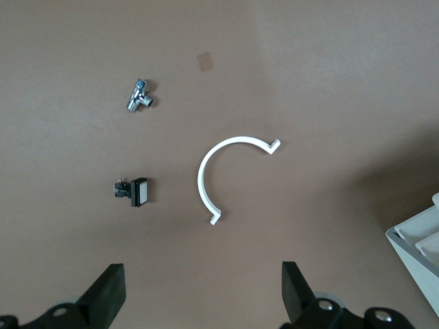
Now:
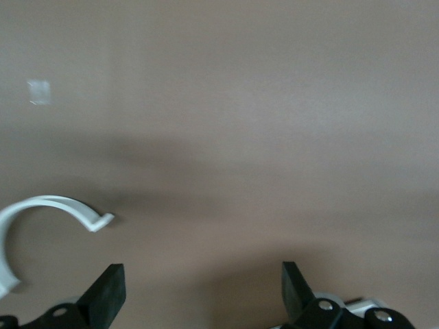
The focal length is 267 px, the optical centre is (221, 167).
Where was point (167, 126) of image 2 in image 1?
[303, 56]
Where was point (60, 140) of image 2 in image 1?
[226, 94]
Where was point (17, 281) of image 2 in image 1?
[220, 211]
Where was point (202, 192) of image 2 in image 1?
[343, 101]
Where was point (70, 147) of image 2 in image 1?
[234, 97]
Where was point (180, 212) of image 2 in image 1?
[329, 123]
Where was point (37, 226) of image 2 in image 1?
[224, 166]
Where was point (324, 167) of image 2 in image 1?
out of view
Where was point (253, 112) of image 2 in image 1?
[370, 20]
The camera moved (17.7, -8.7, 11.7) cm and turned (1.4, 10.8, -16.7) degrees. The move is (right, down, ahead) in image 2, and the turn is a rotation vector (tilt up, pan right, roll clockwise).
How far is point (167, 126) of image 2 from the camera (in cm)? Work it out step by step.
Match in image 1: (303, 56)
Lens distortion: small
Without the rotation = (303, 56) rotated by (-1.4, -10.8, 16.7) degrees = (276, 88)
Parallax in x = 276 − 167 = 109 px
Pixels from centre = 276 − 221 = 55 px
Depth = (focal length × move right − pixels from centre × move ahead) / parallax = (267 × 17.7 − 55 × 11.7) / 109 = (4725.9 − 643.5) / 109 = 4082.4 / 109 = 37.5 cm
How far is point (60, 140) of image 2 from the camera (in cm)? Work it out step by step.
Match in image 1: (226, 94)
Lens distortion: small
Without the rotation = (226, 94) rotated by (-1.4, -10.8, 16.7) degrees = (196, 98)
Parallax in x = 196 − 60 = 136 px
Pixels from centre = 196 − 221 = -25 px
Depth = (focal length × move right − pixels from centre × move ahead) / parallax = (267 × 17.7 − (-25) × 11.7) / 136 = (4725.9 − (-292.5)) / 136 = 5018.4 / 136 = 36.9 cm
